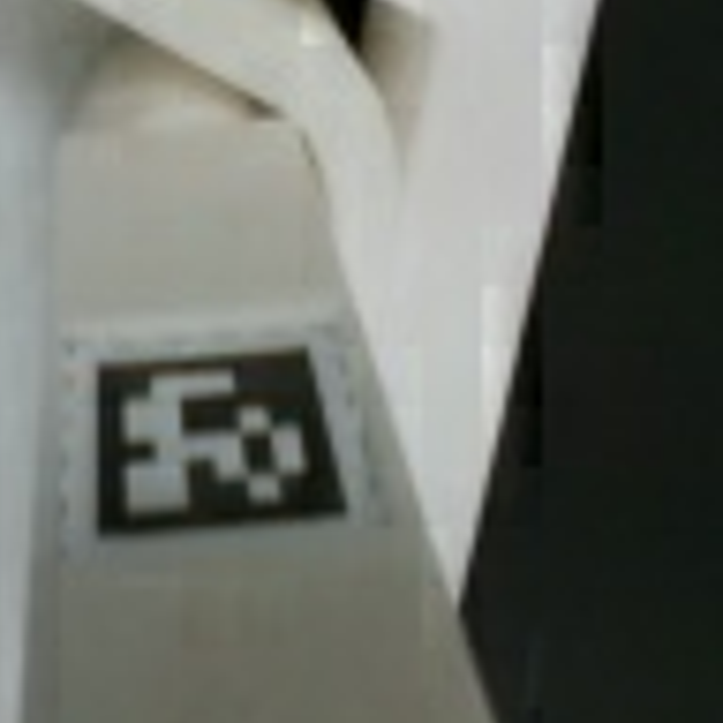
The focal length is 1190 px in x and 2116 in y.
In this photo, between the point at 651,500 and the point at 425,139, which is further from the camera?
the point at 651,500

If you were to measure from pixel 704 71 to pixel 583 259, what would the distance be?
0.025 metres

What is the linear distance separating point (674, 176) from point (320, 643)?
134mm

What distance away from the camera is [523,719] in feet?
0.711

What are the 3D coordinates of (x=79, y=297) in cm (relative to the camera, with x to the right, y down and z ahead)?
(-2.6, -0.3, 10.6)

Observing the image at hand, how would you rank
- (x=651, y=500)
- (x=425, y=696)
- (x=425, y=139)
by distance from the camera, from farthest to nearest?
(x=651, y=500)
(x=425, y=139)
(x=425, y=696)

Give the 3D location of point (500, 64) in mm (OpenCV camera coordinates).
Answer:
(18, -22, 162)

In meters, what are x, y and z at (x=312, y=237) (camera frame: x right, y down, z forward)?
(-0.005, -0.007, 0.113)

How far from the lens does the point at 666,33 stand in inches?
7.73

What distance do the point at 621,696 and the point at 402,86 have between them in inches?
3.56

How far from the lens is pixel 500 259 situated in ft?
0.547

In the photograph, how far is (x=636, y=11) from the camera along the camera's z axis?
0.194 metres

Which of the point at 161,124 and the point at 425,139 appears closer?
the point at 161,124

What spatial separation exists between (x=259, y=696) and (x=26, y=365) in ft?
0.363

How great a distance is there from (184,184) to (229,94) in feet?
0.092

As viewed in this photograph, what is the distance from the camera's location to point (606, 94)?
0.642 ft

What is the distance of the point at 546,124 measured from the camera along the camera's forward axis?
165 millimetres

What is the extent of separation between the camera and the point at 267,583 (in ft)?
0.278

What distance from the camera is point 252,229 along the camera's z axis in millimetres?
114

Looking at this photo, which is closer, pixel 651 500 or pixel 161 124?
pixel 161 124

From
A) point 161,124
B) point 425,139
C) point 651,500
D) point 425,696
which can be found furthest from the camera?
point 651,500

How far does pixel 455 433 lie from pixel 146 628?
0.093 meters

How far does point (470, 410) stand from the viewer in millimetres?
170
